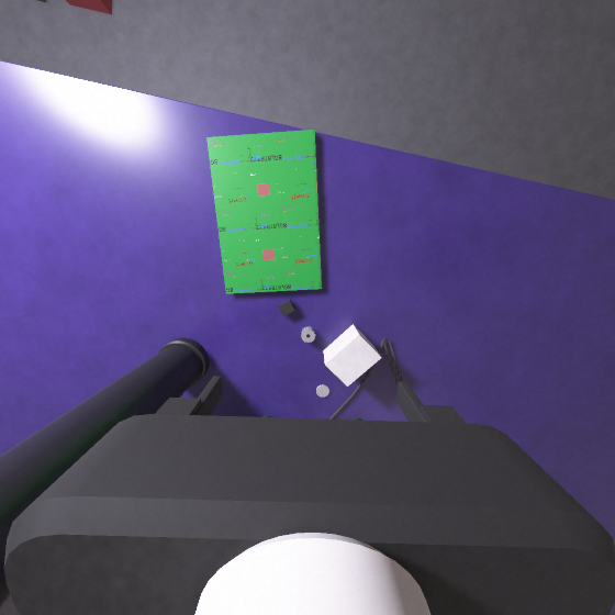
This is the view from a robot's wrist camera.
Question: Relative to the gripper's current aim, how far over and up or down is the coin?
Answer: 2.6 cm right and 18.1 cm down

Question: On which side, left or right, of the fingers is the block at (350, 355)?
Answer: right

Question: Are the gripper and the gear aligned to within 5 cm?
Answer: no

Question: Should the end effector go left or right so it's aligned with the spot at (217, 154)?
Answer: left

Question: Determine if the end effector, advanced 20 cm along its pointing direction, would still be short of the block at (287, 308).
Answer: yes

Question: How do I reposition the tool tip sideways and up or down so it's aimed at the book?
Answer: 6.6 cm left and 13.9 cm up

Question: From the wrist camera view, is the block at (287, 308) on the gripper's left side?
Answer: yes

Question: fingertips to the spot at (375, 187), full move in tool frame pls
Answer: 10.5 cm right, 17.4 cm up and 29.2 cm forward

